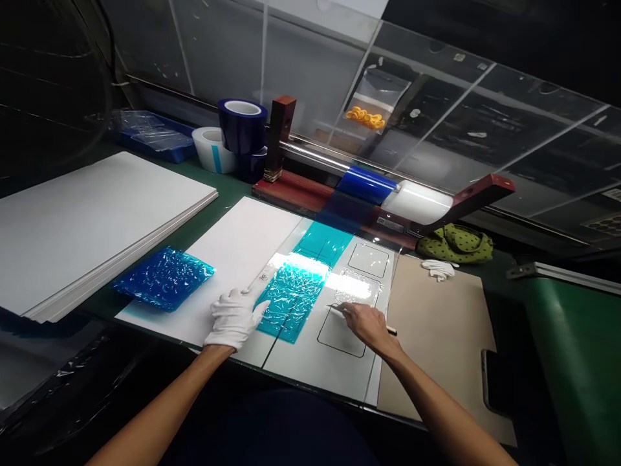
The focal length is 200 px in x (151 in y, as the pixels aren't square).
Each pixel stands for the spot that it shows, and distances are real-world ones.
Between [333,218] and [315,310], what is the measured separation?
32.7cm

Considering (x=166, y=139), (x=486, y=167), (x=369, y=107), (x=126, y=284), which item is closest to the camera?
(x=126, y=284)

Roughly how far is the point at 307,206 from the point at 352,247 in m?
0.213

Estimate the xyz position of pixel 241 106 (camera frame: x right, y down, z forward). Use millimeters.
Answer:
(-171, -418, 497)

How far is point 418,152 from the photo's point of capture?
1.755 feet

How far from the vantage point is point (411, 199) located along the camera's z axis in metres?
0.510

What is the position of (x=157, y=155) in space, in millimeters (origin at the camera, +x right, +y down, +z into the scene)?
(-490, -327, 630)

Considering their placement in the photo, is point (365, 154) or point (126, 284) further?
point (365, 154)

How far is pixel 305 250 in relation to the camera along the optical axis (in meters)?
0.586

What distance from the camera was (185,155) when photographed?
2.208ft

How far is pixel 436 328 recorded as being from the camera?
21.82 inches

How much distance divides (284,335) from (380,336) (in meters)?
0.205

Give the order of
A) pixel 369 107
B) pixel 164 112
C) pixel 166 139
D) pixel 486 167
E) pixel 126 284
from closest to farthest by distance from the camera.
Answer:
1. pixel 126 284
2. pixel 369 107
3. pixel 486 167
4. pixel 166 139
5. pixel 164 112

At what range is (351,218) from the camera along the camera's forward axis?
0.586m

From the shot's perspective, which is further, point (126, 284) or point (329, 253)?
point (329, 253)

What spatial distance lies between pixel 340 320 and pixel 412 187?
1.555 feet

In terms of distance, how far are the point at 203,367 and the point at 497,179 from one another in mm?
707

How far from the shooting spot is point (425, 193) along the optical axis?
51.1 centimetres

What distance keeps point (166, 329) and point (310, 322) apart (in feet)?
0.981

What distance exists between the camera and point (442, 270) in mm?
648

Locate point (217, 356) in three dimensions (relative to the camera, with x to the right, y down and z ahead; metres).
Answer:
(-0.146, 0.256, 0.311)

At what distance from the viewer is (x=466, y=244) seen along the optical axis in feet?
2.293

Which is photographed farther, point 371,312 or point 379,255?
point 379,255
